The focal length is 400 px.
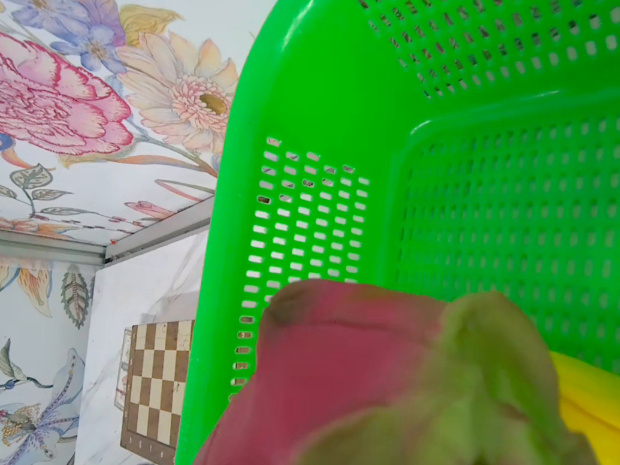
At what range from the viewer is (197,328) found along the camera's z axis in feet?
0.671

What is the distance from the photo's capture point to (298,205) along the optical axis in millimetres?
223

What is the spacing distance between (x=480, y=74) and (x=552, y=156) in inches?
2.00

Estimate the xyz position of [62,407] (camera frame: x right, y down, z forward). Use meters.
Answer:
(-0.414, 0.280, 0.715)

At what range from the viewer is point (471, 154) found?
210 millimetres

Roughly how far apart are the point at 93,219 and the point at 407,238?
529 millimetres

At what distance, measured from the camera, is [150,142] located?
38.6 cm

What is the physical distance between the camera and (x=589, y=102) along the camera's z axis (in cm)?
16.9

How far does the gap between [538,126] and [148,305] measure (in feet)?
1.579

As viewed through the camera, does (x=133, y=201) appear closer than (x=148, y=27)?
No

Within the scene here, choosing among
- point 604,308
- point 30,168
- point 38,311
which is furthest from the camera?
point 38,311

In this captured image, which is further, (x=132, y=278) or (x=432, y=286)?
(x=132, y=278)

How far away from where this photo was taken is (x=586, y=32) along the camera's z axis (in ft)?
0.504

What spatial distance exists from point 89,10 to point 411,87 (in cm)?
18.6

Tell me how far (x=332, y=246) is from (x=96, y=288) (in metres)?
0.598

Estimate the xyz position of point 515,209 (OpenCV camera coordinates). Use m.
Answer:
(0.101, -0.010, 0.187)

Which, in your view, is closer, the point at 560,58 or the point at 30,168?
the point at 560,58

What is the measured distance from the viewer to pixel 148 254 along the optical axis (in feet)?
1.819

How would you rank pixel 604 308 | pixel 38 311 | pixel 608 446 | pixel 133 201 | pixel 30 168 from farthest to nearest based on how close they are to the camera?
pixel 38 311 > pixel 133 201 > pixel 30 168 > pixel 604 308 > pixel 608 446

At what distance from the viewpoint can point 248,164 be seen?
0.210 m

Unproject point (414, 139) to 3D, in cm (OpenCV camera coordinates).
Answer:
(6.3, -5.1, 23.8)

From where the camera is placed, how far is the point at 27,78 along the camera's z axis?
313 mm

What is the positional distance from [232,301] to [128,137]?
23.8 centimetres
